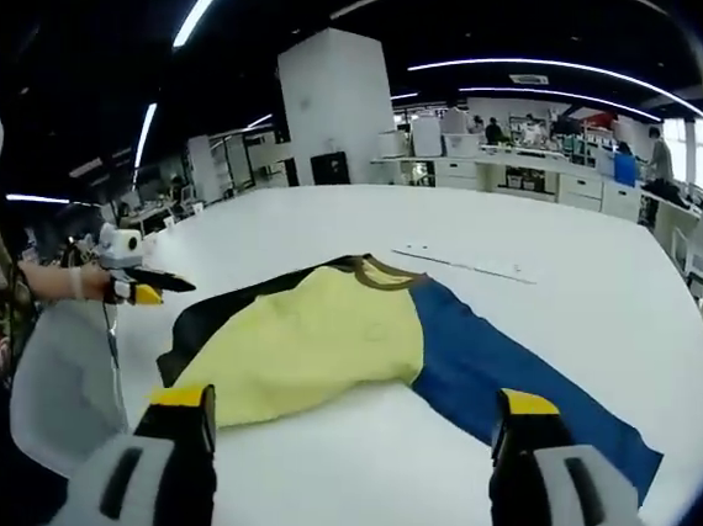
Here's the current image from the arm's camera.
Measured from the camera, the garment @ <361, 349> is 29 cm away.
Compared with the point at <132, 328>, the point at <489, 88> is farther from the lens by 394 cm.
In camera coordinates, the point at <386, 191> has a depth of 109 cm.
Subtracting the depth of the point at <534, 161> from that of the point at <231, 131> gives 326 cm.
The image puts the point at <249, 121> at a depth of 527 cm.
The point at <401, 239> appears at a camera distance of 59 cm.
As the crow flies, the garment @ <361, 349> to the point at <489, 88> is 659 cm.
